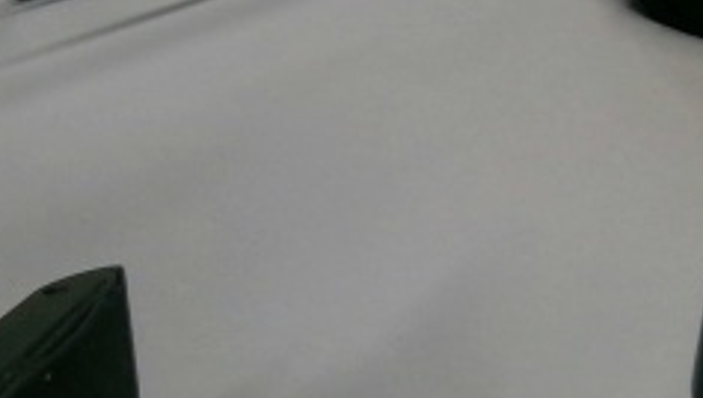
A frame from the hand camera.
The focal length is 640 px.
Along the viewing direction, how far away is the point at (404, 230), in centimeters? 16.2 centimeters.
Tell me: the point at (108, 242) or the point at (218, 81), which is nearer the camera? The point at (108, 242).
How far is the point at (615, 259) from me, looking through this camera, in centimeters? 16.7 centimeters.
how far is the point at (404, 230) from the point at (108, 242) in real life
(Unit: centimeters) 7.1 centimeters.
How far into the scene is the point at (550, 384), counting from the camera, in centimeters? 14.0 centimeters.
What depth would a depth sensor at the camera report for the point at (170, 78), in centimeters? 18.5 centimeters.
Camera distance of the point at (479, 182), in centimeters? 17.8 centimeters.
